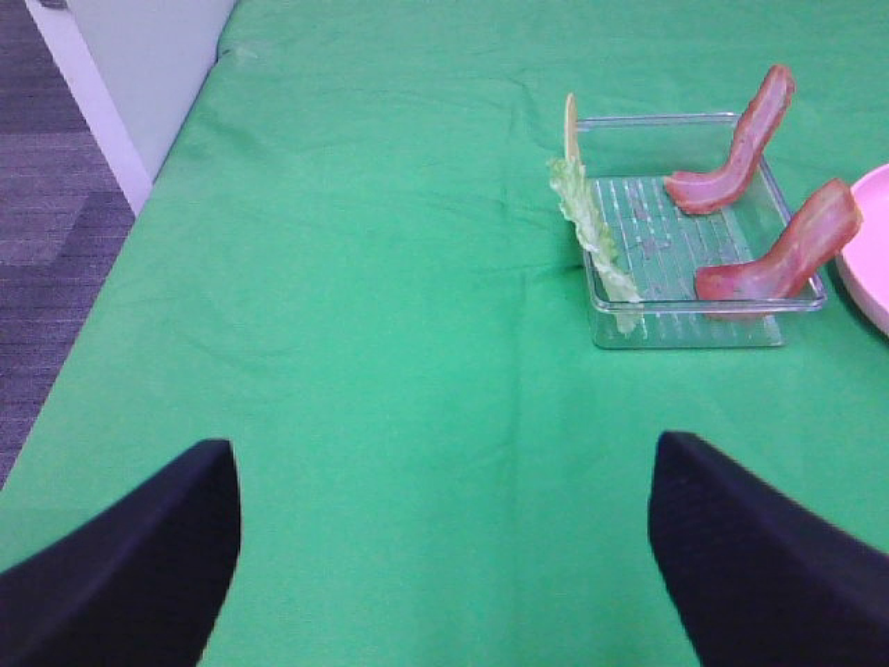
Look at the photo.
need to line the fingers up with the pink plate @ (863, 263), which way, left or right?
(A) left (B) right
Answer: B
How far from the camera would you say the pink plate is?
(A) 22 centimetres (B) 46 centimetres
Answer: B
